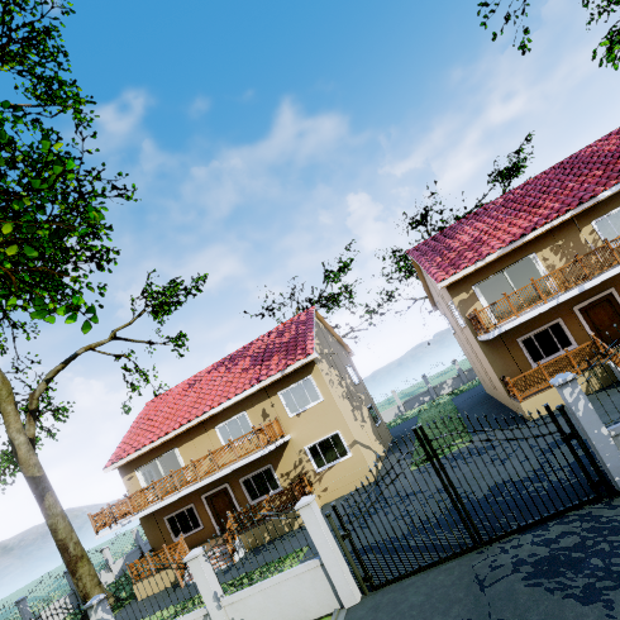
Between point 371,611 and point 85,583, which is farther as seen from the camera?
point 85,583

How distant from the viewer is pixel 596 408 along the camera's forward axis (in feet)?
42.6

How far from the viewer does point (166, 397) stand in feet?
85.7

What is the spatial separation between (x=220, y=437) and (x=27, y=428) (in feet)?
36.5

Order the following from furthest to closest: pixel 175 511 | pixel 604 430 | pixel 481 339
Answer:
pixel 175 511, pixel 481 339, pixel 604 430

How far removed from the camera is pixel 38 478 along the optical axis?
2125 cm

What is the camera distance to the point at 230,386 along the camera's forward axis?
2145cm

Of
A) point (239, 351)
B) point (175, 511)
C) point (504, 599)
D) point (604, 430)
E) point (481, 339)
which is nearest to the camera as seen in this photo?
point (504, 599)

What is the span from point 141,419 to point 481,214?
2364 centimetres

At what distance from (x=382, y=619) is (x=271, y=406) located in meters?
13.4

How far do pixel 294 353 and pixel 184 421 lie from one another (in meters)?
6.84

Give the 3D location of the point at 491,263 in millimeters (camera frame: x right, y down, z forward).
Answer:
(8225, -1982, 18219)

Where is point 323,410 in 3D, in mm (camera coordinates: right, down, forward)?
(666, 5078, 19648)

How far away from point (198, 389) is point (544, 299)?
61.4 feet

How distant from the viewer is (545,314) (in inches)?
683

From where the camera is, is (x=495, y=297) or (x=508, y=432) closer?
(x=508, y=432)

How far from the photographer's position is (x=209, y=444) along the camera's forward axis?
21141mm

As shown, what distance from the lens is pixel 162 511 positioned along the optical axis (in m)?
21.5

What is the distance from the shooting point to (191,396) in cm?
2380

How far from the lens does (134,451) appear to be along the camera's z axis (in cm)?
2156

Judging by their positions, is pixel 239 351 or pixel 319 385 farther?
pixel 239 351

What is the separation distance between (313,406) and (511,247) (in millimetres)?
11662

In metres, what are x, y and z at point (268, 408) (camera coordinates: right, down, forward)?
(-2.09, 5.12, 20.43)
